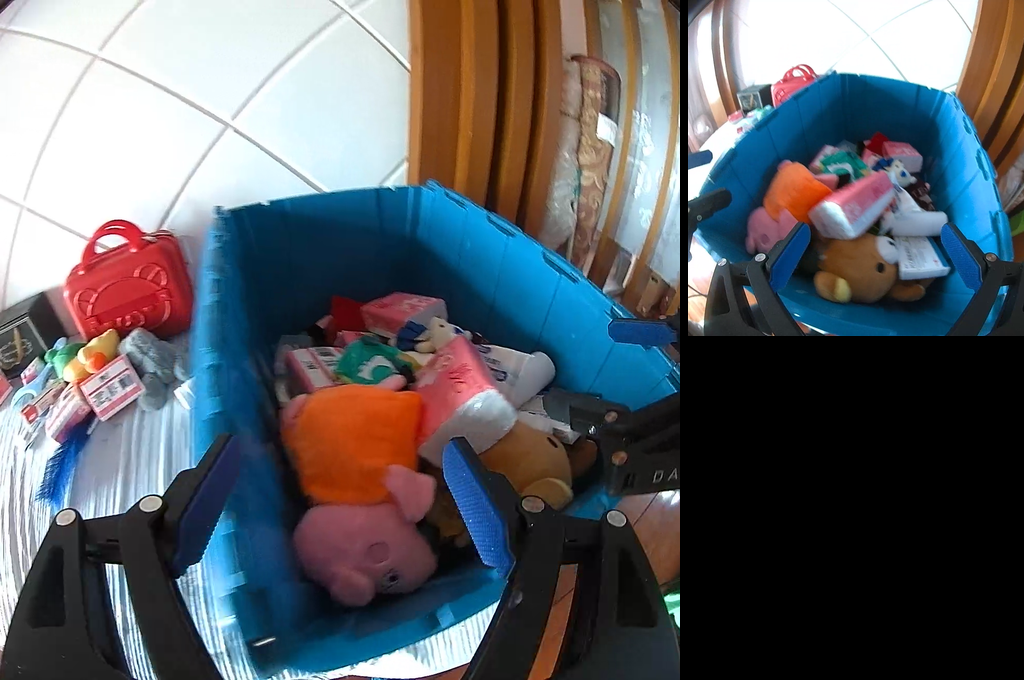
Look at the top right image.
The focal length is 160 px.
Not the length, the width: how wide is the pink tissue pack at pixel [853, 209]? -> 63mm
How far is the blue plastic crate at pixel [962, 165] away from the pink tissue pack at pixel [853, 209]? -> 212mm
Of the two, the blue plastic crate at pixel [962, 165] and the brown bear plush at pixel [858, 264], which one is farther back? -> the blue plastic crate
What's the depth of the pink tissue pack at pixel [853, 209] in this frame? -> 188mm
